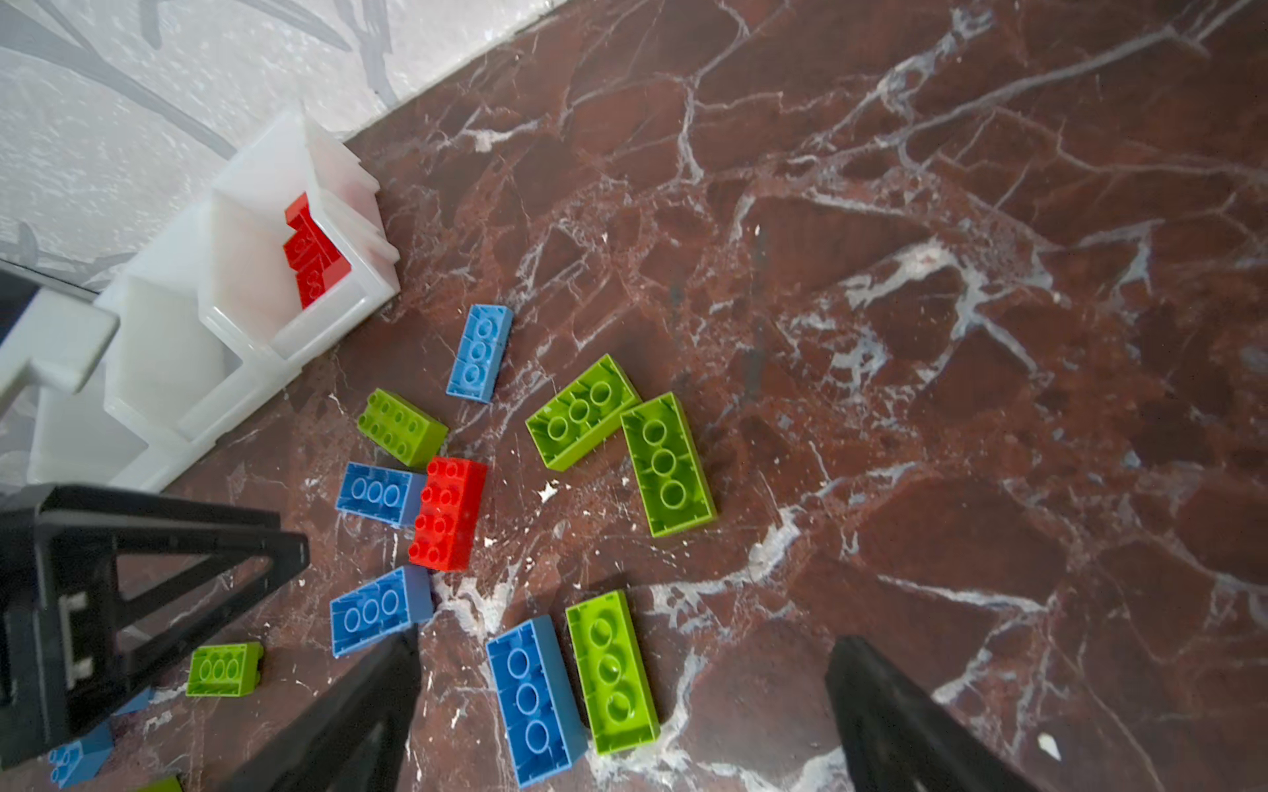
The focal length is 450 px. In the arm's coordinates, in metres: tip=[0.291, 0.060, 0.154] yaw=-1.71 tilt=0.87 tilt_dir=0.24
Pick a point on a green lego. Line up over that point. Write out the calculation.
Green lego: pixel (675, 496)
Going straight down, the gripper lands at: (730, 597)
Offset right in the picture ≈ -0.021 m
Offset up in the picture ≈ 0.046 m
Picture right, in the arm's axes = (cos(yaw), sin(yaw)) = (cos(-1.71), sin(-1.71)) = (-0.139, -0.990)
Picture up, in the arm's axes = (-sin(yaw), cos(yaw)) = (0.990, -0.139)
Move = offset right * picture right + offset up * picture up = -0.021 * (-0.139, -0.990) + 0.046 * (0.990, -0.139) = (0.048, 0.014) m
Target = tip + move = (0.291, 0.060) + (0.048, 0.014) = (0.339, 0.074) m
Length of the move = sqrt(0.048^2 + 0.014^2) = 0.050 m
Lined up before the move (within 0.02 m)? 0.050 >= 0.02, so no
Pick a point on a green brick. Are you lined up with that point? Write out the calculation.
Green brick: pixel (623, 719)
Going straight down, the gripper lands at: (730, 597)
Offset right in the picture ≈ -0.055 m
Offset up in the picture ≈ -0.052 m
Picture right, in the arm's axes = (cos(yaw), sin(yaw)) = (cos(-1.71), sin(-1.71)) = (-0.139, -0.990)
Picture up, in the arm's axes = (-sin(yaw), cos(yaw)) = (0.990, -0.139)
Move = offset right * picture right + offset up * picture up = -0.055 * (-0.139, -0.990) + (-0.052) * (0.990, -0.139) = (-0.044, 0.062) m
Target = tip + move = (0.291, 0.060) + (-0.044, 0.062) = (0.247, 0.122) m
Length of the move = sqrt((-0.044)^2 + 0.062^2) = 0.076 m
Lined up (within 0.02 m)? 0.076 >= 0.02, so no
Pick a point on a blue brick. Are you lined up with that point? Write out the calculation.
Blue brick: pixel (530, 678)
Going straight down, the gripper lands at: (730, 597)
Offset right in the picture ≈ -0.105 m
Offset up in the picture ≈ -0.038 m
Picture right, in the arm's axes = (cos(yaw), sin(yaw)) = (cos(-1.71), sin(-1.71)) = (-0.139, -0.990)
Picture up, in the arm's axes = (-sin(yaw), cos(yaw)) = (0.990, -0.139)
Move = offset right * picture right + offset up * picture up = -0.105 * (-0.139, -0.990) + (-0.038) * (0.990, -0.139) = (-0.023, 0.109) m
Target = tip + move = (0.291, 0.060) + (-0.023, 0.109) = (0.268, 0.169) m
Length of the move = sqrt((-0.023)^2 + 0.109^2) = 0.111 m
Lined up (within 0.02 m)? 0.111 >= 0.02, so no
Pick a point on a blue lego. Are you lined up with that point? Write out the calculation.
Blue lego: pixel (482, 348)
Going straight down, the gripper lands at: (730, 597)
Offset right in the picture ≈ -0.157 m
Offset up in the picture ≈ 0.151 m
Picture right, in the arm's axes = (cos(yaw), sin(yaw)) = (cos(-1.71), sin(-1.71)) = (-0.139, -0.990)
Picture up, in the arm's axes = (-sin(yaw), cos(yaw)) = (0.990, -0.139)
Move = offset right * picture right + offset up * picture up = -0.157 * (-0.139, -0.990) + 0.151 * (0.990, -0.139) = (0.171, 0.134) m
Target = tip + move = (0.291, 0.060) + (0.171, 0.134) = (0.462, 0.194) m
Length of the move = sqrt(0.171^2 + 0.134^2) = 0.217 m
Lined up (within 0.02 m)? 0.217 >= 0.02, so no
